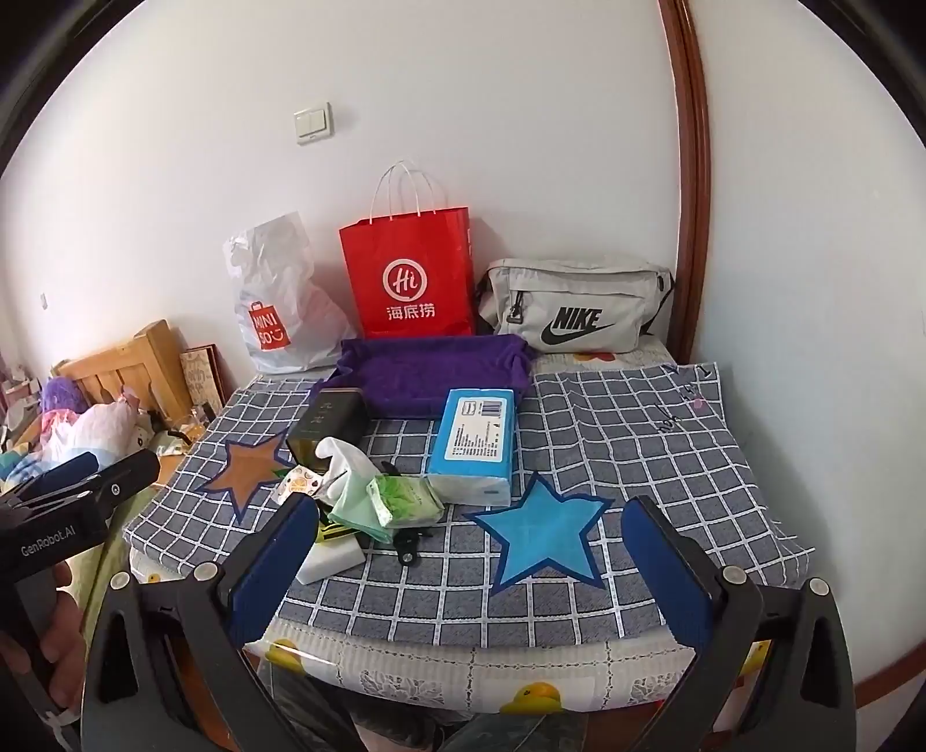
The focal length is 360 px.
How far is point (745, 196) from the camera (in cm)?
42.7
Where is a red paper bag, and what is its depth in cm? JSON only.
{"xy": [410, 265], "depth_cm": 62.0}
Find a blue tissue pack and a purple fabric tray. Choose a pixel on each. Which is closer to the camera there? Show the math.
Blue tissue pack: pixel (470, 458), depth ≈ 39.1 cm
Purple fabric tray: pixel (403, 377), depth ≈ 63.6 cm
Compare the depths: 39.1 < 63.6
Answer: blue tissue pack
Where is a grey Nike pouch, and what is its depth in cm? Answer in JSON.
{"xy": [561, 306], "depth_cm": 62.7}
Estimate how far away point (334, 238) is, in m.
0.706
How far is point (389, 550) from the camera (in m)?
0.358
